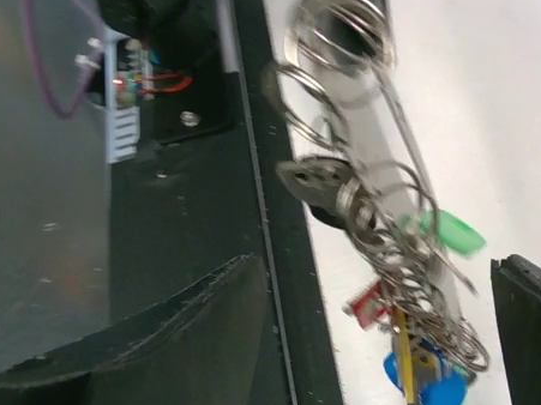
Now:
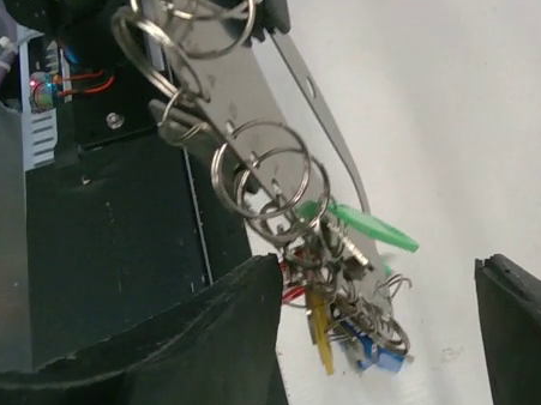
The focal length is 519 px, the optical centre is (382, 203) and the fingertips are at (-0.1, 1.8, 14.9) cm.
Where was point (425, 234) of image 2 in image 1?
[490, 242]
